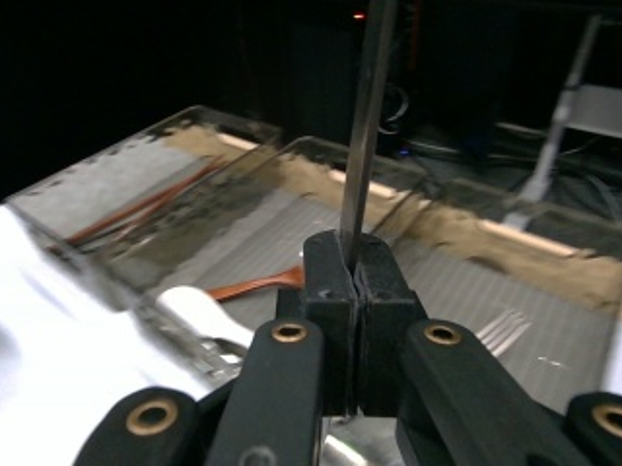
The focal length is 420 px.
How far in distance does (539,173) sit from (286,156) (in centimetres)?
138.8

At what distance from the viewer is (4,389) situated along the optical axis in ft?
1.102

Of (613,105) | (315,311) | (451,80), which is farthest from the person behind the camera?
(451,80)

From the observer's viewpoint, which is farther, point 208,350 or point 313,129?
point 313,129

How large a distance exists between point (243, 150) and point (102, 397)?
345 mm

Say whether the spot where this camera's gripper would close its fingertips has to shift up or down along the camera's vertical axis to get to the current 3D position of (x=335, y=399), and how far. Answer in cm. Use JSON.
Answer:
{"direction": "down", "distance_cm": 2.5}

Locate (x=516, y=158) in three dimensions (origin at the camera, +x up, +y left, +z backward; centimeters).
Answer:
(31.1, -85.0, -177.1)

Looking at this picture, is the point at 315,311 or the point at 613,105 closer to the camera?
the point at 315,311

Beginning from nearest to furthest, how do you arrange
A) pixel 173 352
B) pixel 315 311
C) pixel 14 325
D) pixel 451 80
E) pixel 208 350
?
pixel 315 311, pixel 208 350, pixel 173 352, pixel 14 325, pixel 451 80

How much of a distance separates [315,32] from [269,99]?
1.058 ft

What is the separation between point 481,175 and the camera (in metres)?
1.694

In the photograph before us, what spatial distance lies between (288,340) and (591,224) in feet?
1.167

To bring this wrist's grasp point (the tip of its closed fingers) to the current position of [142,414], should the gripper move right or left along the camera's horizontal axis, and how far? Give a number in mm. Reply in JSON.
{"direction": "left", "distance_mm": 28}

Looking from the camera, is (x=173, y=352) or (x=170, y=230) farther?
(x=170, y=230)

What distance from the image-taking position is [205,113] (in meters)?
0.563

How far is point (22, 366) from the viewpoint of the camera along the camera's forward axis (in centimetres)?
35.2

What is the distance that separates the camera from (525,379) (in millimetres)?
317

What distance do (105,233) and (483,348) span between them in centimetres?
49.2

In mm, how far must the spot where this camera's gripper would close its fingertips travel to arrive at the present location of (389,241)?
237

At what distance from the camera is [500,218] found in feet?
1.273

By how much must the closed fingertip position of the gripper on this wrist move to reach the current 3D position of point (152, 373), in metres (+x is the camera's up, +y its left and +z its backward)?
(-0.108, 0.134, -0.226)

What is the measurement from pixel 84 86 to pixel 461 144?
1.324 meters

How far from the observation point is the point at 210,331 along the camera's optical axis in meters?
0.350

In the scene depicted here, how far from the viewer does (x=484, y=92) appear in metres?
1.466

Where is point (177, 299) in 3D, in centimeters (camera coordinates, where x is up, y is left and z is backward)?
(-5.8, 11.6, -36.5)

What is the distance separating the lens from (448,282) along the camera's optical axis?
396 mm

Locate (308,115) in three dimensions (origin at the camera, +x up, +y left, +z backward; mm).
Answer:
(430, 11, -1546)
